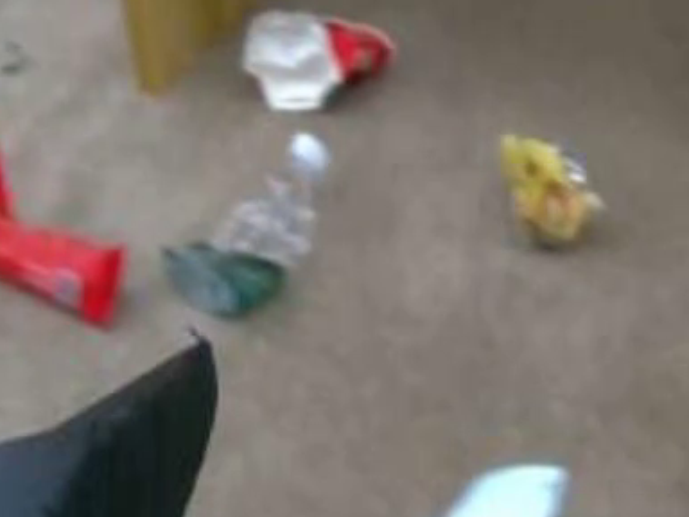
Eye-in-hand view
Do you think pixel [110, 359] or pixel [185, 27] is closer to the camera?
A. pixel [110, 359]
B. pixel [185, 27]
A. pixel [110, 359]
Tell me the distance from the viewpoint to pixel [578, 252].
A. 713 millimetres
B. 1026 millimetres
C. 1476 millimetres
A. 713 millimetres
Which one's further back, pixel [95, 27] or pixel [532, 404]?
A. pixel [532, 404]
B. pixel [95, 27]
B. pixel [95, 27]
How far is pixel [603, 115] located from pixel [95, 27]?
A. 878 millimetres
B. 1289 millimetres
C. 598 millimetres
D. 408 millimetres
C. 598 millimetres
